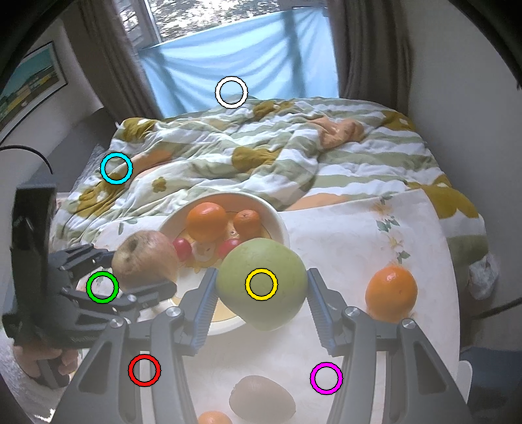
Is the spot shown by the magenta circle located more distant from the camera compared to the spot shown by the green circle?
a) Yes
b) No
b) No

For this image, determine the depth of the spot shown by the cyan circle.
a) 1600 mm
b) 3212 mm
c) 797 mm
c) 797 mm

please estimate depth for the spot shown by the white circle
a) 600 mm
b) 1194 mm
b) 1194 mm

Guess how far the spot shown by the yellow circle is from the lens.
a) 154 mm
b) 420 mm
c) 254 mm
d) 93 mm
d) 93 mm

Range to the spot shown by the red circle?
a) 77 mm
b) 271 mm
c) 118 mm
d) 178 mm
d) 178 mm

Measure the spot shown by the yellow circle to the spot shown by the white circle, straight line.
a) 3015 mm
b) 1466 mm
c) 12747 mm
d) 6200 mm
b) 1466 mm

